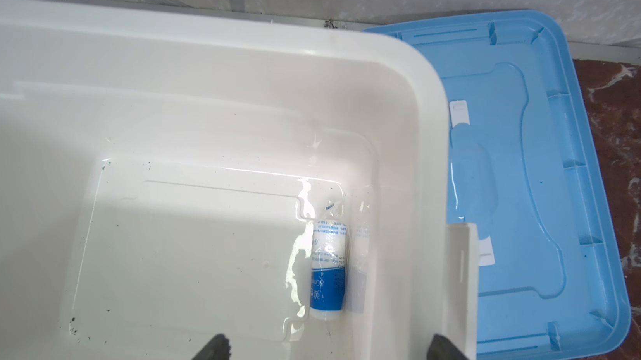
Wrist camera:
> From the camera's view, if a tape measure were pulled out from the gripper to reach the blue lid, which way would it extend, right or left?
Right
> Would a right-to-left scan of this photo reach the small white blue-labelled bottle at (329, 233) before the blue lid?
No
